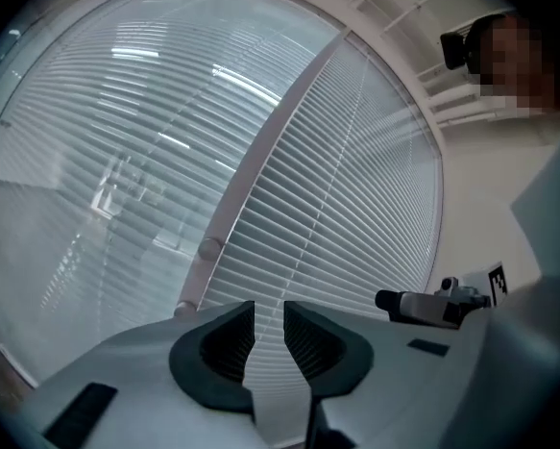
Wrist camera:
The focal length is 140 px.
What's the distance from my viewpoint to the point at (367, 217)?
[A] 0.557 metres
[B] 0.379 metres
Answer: B
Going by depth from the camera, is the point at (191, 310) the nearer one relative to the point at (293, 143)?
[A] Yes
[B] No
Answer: A
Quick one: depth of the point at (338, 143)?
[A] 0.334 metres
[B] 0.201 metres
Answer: A
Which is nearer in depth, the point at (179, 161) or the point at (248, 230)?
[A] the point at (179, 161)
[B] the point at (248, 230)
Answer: A
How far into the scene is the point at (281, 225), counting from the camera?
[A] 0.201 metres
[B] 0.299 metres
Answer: B
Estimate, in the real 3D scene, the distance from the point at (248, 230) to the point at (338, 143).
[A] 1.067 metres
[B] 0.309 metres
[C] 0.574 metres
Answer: B
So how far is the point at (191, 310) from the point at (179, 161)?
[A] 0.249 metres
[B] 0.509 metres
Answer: A
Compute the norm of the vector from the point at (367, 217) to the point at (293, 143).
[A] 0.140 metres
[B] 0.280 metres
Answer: B
